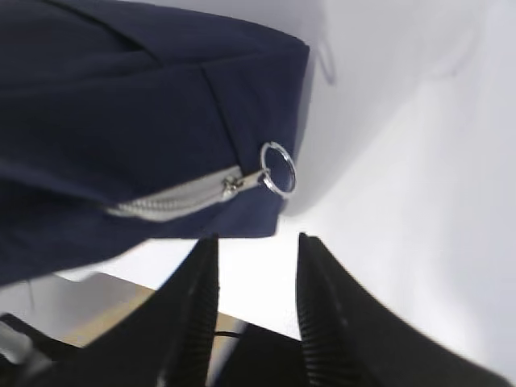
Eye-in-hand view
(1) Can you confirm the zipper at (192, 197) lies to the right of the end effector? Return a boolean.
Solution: false
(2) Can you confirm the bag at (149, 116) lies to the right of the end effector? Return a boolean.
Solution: false
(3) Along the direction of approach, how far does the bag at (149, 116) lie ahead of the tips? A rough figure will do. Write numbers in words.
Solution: five centimetres
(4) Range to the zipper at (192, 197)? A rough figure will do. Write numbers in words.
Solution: sixteen centimetres
